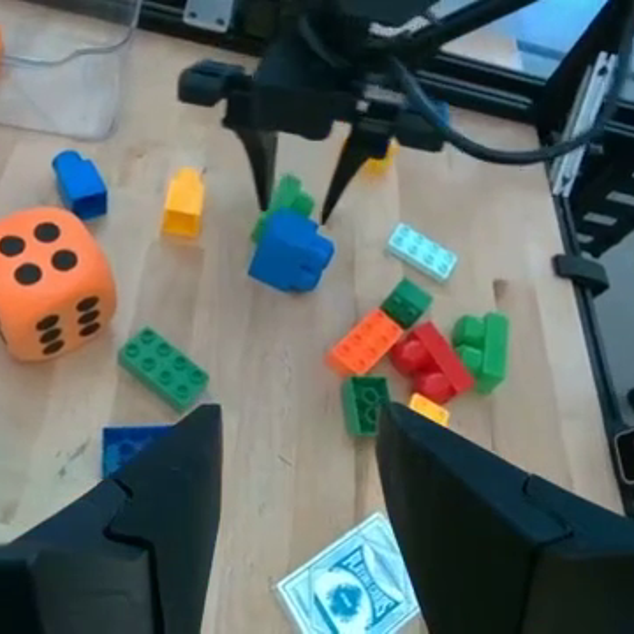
Q: Scanning the photo from its right edge to its left, does the centre come before or after the blue brick at column 83, row 192?
A: before
Q: If we cropped this photo down to only its right half, would the blue brick at column 83, row 192 still be in it?
A: no
